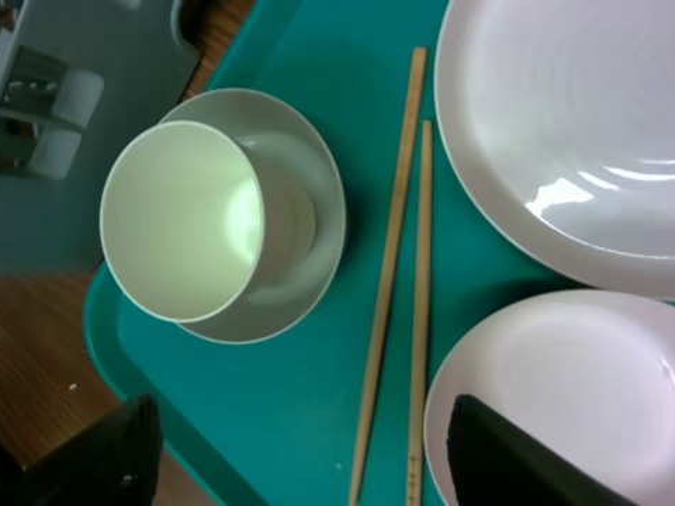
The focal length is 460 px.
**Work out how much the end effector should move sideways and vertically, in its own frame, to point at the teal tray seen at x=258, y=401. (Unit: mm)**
27 mm left, then 121 mm down

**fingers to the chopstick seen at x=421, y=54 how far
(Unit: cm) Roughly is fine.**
19 cm

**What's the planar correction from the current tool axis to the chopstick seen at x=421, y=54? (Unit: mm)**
56 mm right, then 67 mm up

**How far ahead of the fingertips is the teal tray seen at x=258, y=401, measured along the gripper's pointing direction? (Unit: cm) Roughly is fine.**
14 cm

